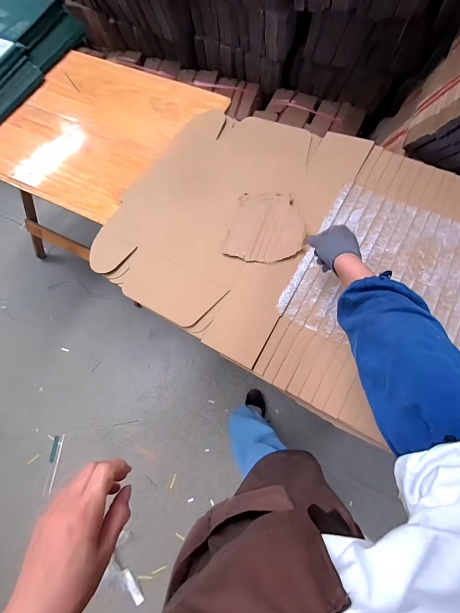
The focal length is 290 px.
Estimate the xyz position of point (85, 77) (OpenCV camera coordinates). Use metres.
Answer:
(-0.532, -0.843, 1.077)

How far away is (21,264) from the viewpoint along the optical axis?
1672mm

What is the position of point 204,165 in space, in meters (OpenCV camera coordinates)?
(-0.074, -0.405, 0.841)

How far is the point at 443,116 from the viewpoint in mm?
774

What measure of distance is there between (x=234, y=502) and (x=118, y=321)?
124.1 cm

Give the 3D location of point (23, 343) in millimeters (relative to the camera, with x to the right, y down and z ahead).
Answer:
(-1105, 195, 1560)

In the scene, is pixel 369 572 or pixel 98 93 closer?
pixel 369 572

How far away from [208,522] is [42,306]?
1537 mm

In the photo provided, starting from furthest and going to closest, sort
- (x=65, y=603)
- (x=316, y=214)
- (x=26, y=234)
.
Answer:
(x=26, y=234), (x=316, y=214), (x=65, y=603)

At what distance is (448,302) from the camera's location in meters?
0.633

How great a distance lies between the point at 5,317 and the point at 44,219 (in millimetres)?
578

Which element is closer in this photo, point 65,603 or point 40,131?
point 65,603

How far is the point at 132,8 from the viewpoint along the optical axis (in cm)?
132.5

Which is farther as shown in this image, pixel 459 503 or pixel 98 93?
pixel 98 93

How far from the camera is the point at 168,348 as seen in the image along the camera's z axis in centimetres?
147.6

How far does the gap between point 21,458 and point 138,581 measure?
75.9 centimetres

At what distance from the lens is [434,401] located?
26.5 centimetres

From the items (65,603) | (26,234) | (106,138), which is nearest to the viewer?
(65,603)

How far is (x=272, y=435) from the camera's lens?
938 millimetres

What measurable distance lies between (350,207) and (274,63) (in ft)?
3.336

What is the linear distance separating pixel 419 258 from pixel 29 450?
1751 mm

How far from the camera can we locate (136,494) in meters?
1.272

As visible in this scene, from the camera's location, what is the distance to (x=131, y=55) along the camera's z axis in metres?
1.586
